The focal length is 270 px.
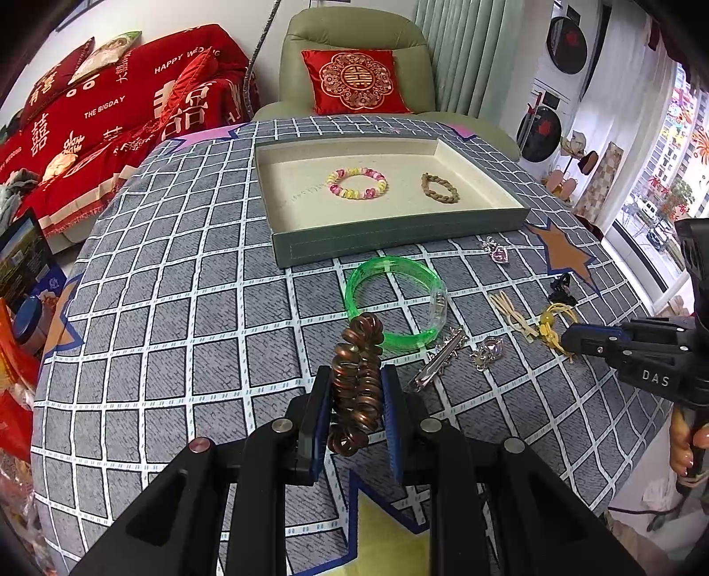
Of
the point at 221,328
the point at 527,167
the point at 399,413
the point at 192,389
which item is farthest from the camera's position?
the point at 527,167

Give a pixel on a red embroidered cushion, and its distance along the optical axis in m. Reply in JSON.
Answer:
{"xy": [354, 82], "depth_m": 0.831}

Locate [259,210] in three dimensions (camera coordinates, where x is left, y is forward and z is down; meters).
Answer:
(0.100, 0.255, -0.095)

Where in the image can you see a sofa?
(111, 102)

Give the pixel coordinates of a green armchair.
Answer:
(354, 35)

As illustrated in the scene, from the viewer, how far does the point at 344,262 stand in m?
0.218

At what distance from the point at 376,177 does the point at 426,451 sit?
0.297 metres

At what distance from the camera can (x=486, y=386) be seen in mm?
165

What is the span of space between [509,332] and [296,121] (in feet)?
1.758

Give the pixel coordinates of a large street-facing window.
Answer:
(655,199)

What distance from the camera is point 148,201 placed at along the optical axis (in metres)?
0.260

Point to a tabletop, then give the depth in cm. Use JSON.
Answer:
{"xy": [177, 288], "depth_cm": 18.5}

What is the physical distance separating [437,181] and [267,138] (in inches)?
11.50

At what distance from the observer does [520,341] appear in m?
0.189

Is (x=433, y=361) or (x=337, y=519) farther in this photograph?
(x=433, y=361)

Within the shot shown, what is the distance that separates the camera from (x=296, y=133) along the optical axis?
1.312 feet

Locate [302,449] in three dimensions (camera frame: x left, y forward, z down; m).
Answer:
(0.015, 0.067, 0.040)

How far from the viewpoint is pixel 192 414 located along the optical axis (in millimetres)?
133

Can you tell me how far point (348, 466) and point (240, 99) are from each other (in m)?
1.064

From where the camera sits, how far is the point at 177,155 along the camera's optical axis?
0.349 metres

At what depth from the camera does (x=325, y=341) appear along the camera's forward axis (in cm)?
17.4

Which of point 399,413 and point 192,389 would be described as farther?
point 192,389
